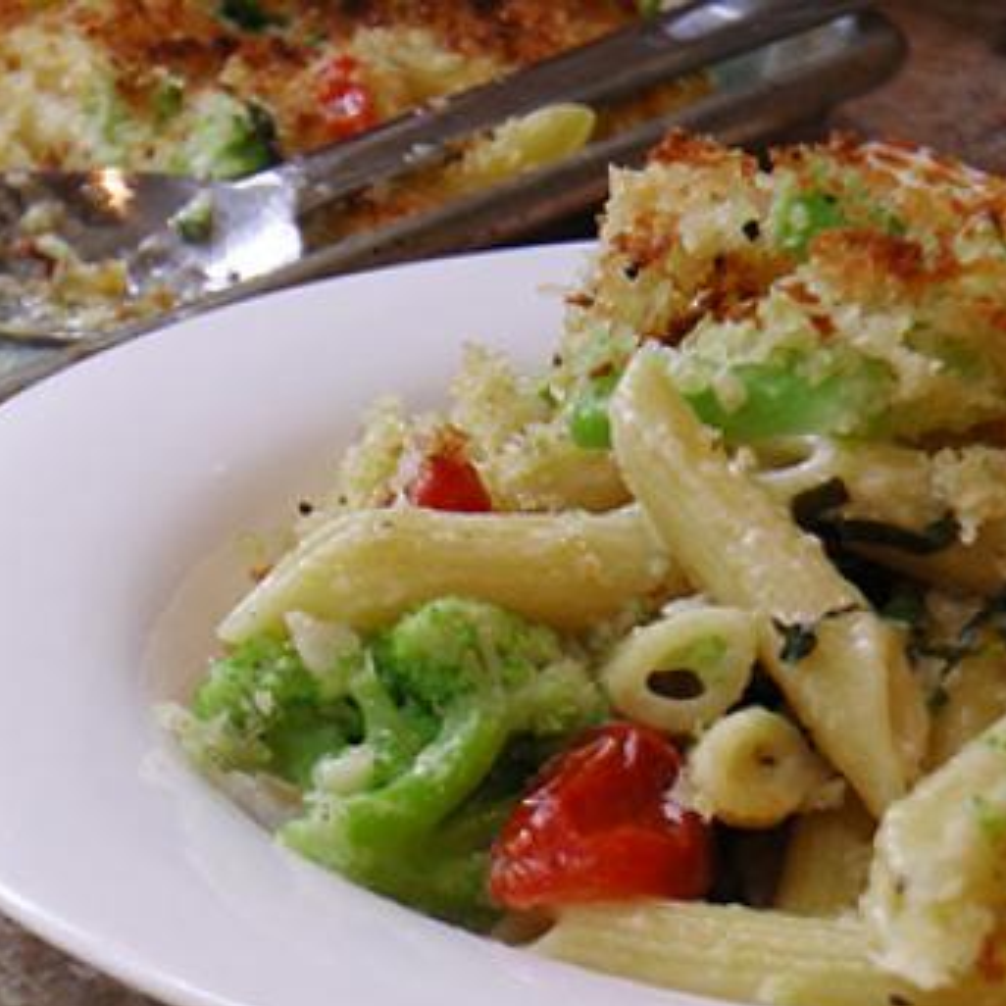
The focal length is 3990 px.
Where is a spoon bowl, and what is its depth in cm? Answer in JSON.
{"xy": [54, 245], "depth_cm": 63.9}
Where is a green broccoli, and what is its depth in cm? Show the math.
Position in the image: (401, 742)
Edge pixels: (204, 760), (604, 713)
Span in the image = √((604 - 204)² + (760 - 713)²) = 403 px
Actual span ≈ 4.4 cm
Distance from the camera = focal length · actual span / span in the image = 3990 · 4.4 / 403 = 43.6 cm
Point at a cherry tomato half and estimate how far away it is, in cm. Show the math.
Position in the image: (604, 828)
Edge pixels: (489, 878), (678, 778)
Span in the image = √((678 - 489)² + (878 - 778)²) = 214 px
Actual span ≈ 2.3 cm
Distance from the camera = focal length · actual span / span in the image = 3990 · 2.3 / 214 = 42.9 cm
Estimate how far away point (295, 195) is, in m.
0.639
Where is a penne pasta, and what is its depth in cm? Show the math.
Position in the image: (460, 569)
Edge pixels: (219, 628), (666, 557)
Span in the image = √((666 - 219)² + (628 - 557)²) = 453 px
Actual span ≈ 5.1 cm
Distance from the camera = focal length · actual span / span in the image = 3990 · 5.1 / 453 = 44.9 cm
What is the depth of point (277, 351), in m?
0.538
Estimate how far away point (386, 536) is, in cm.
45.1
